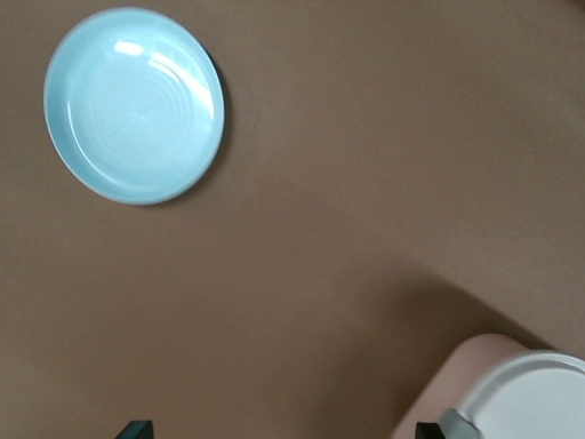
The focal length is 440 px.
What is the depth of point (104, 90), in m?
0.45
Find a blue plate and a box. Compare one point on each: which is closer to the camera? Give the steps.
Blue plate: pixel (134, 105), depth ≈ 45.4 cm
Box: pixel (560, 424), depth ≈ 33.5 cm
Depths: 33.5 < 45.4
Closer to the camera: box
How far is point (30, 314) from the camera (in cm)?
50.9
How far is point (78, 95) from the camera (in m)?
0.45
